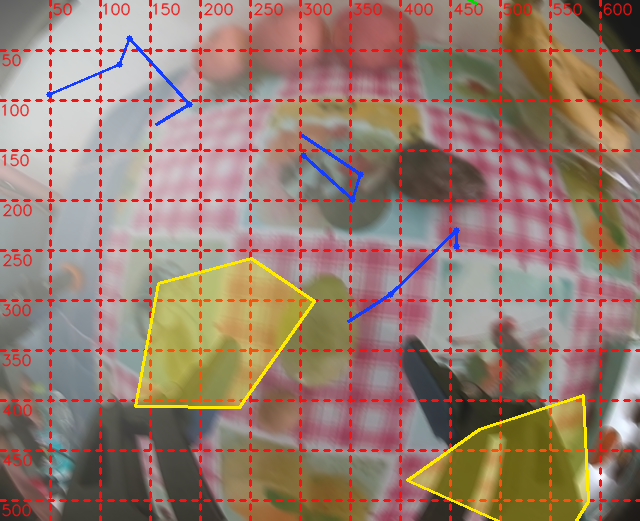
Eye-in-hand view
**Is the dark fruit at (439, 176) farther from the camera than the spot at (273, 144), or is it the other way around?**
The spot at (273, 144).

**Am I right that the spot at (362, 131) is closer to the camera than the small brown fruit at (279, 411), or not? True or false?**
False.

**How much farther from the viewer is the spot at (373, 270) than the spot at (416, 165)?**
Approximately 2.7 centimetres.

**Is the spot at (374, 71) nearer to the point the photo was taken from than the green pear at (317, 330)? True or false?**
False.

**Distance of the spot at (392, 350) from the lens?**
Approximately 12.7 centimetres.

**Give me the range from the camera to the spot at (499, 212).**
Approximately 12.1 centimetres.

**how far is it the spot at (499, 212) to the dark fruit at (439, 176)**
Approximately 5.8 centimetres.

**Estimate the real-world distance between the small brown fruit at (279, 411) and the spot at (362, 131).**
Approximately 17.9 centimetres.

